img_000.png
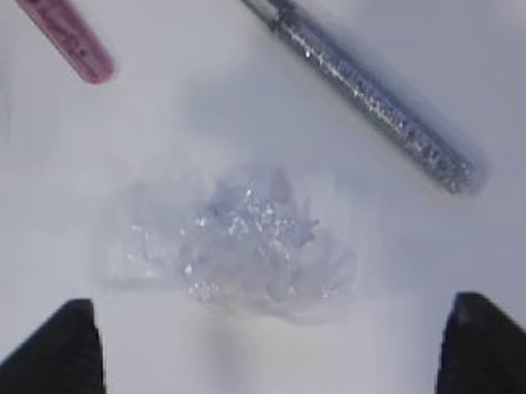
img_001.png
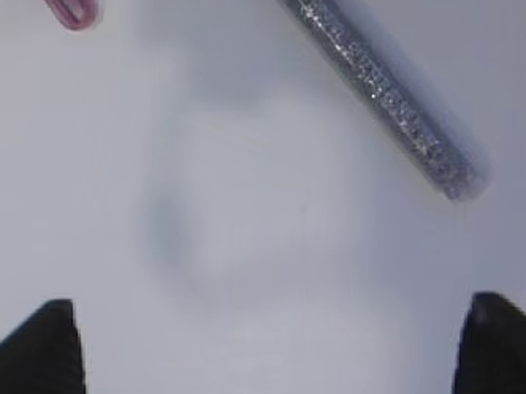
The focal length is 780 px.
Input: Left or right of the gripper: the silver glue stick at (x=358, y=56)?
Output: Right
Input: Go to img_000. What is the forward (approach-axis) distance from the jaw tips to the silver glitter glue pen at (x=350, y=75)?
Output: 183 mm
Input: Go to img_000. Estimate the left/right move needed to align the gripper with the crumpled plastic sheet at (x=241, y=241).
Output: Left 7 mm
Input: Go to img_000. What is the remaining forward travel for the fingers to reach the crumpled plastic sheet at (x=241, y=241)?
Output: 169 mm
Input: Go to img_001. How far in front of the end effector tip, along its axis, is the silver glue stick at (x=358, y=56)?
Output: 162 mm
